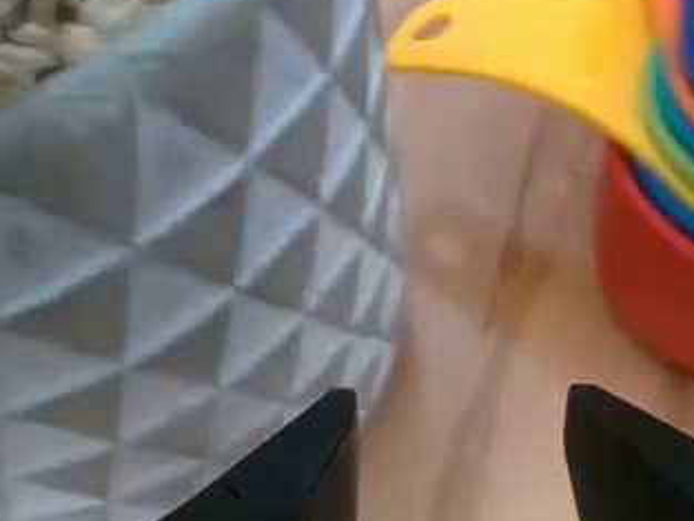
Pixel x=211, y=74 vs pixel x=413, y=342: is the first one farther from the camera? (Y/N)
=> N
Would you say pixel x=422, y=437 or pixel x=236, y=271 is farther from the camera?
=> pixel x=422, y=437
Distance of pixel x=238, y=145 from the lens, in centimeters? No need to be exact.
=> 8
What's the straight distance from pixel x=236, y=271 over to pixel x=413, y=342, in centimeters? No need to be exact.
=> 10
Find the depth of pixel x=63, y=409. In centimeters, please. No need to be exact.
=> 9
